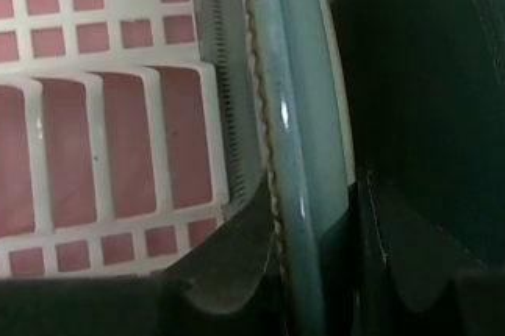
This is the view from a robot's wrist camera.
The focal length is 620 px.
The gap between the jaw tips and the dish rack at pixel (25, 114) is about 15.3 cm.
